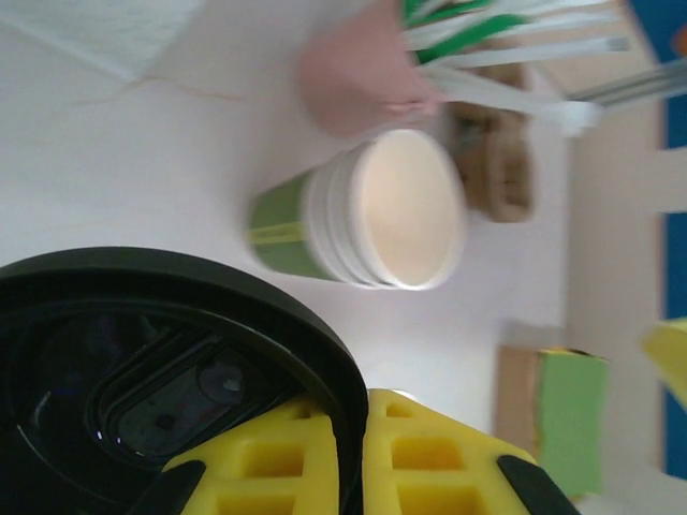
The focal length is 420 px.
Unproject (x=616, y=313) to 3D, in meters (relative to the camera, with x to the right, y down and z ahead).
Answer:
(0.476, 0.100, 0.731)

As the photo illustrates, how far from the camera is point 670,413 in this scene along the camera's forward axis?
0.656m

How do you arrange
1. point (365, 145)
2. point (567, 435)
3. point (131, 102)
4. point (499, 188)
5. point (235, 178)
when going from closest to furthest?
point (365, 145) → point (131, 102) → point (235, 178) → point (499, 188) → point (567, 435)

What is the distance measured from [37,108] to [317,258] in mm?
178

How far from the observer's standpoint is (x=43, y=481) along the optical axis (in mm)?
91

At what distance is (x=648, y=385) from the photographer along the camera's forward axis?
680 millimetres

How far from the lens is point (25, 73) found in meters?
0.231

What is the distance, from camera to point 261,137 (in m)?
0.332

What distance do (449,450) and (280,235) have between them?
211 mm

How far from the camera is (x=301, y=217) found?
0.795 ft

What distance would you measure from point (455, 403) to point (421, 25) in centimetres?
39.8

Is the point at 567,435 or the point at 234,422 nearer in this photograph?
the point at 234,422

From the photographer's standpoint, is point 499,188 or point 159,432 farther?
point 499,188

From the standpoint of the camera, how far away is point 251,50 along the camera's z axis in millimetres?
329

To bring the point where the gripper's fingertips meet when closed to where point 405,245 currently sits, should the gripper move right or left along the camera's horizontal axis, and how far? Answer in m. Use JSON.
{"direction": "right", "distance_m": 0.039}

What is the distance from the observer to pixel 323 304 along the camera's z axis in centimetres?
36.7

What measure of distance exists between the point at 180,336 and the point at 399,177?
208 millimetres

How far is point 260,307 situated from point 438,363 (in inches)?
17.19

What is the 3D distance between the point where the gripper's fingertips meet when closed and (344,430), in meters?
0.013

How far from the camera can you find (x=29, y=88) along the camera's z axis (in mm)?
232

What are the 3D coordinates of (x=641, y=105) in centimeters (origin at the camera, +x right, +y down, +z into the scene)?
(54.0, -27.5, 75.9)

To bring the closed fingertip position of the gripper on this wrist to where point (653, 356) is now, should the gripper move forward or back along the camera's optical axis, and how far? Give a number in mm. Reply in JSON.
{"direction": "forward", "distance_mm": 121}

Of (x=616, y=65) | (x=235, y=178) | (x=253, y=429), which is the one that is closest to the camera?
(x=253, y=429)

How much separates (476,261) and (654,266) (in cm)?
39.3

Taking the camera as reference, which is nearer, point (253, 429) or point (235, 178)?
point (253, 429)

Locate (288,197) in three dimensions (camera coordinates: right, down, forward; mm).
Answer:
(-35, -37, 263)

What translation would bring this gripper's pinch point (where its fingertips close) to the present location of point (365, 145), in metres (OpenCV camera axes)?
(0.009, -0.092, 0.123)
